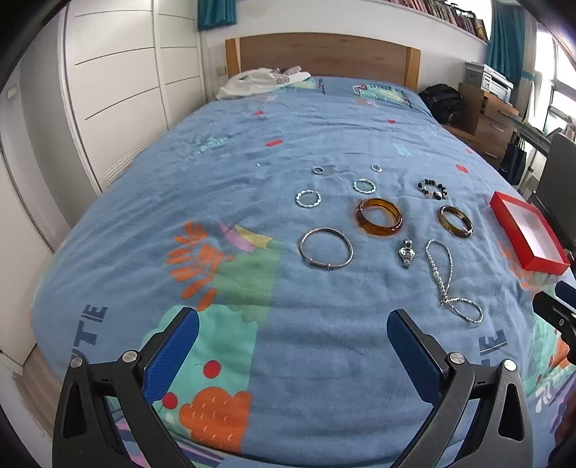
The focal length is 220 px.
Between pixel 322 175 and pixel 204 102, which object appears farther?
pixel 204 102

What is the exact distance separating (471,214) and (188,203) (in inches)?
21.31

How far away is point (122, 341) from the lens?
0.198 meters

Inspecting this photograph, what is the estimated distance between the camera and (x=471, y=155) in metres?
0.604

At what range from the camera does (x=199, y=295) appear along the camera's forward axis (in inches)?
9.71

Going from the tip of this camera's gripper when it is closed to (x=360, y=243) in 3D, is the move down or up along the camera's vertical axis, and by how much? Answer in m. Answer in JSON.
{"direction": "up", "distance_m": 0.038}

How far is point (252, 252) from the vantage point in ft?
0.939

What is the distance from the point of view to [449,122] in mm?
1314

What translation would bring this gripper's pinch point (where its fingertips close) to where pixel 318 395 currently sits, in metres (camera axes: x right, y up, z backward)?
(0.025, -0.105, -0.042)

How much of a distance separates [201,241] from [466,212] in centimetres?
48.1

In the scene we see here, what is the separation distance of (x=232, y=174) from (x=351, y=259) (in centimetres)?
28.4

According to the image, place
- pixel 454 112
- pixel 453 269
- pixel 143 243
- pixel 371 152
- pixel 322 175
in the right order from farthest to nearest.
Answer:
pixel 454 112 > pixel 371 152 > pixel 322 175 > pixel 143 243 > pixel 453 269

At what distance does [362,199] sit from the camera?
356 millimetres

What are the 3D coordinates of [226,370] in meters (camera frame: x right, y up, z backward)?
(-0.066, -0.126, -0.192)

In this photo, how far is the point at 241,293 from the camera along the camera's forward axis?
0.810 ft

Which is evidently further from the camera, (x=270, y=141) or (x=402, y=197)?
(x=270, y=141)

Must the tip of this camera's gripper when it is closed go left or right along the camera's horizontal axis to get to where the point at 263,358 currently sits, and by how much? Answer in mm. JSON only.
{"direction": "left", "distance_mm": 29}

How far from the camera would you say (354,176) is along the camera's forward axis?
402 mm

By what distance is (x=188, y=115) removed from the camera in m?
1.376

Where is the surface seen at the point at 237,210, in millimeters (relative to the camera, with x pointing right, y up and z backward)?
(-87, 56, -340)

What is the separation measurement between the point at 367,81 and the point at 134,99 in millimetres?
1465

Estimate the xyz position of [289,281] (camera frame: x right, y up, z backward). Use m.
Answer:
(-0.004, -0.042, -0.257)

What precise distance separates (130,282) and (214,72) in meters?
2.004

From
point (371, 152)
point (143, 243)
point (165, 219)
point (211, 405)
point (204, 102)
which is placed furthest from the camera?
point (204, 102)

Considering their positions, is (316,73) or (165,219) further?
(316,73)

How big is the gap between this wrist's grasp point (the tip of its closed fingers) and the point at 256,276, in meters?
0.138

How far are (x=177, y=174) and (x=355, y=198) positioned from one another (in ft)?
1.268
